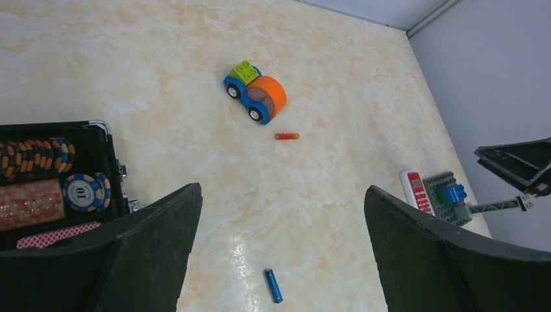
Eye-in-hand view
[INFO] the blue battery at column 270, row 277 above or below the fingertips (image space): below
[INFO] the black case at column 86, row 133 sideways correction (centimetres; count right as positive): -20.2
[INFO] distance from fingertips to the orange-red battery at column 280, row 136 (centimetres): 31.6
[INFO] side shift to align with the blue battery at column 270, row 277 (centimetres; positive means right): -1.3
